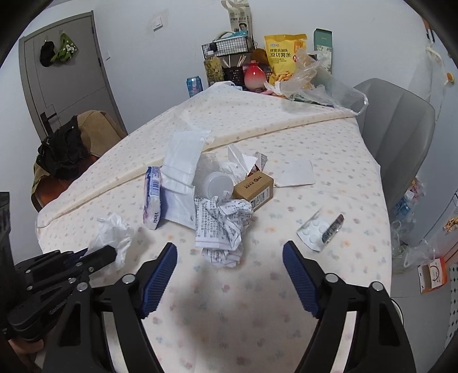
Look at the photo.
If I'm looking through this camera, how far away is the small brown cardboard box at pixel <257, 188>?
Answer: 0.196 meters
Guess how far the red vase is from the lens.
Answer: 0.646 meters
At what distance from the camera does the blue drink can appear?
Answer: 0.635 meters
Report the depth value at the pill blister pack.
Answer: 0.179 meters
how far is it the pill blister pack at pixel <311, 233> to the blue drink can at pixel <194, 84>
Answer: 0.733 meters
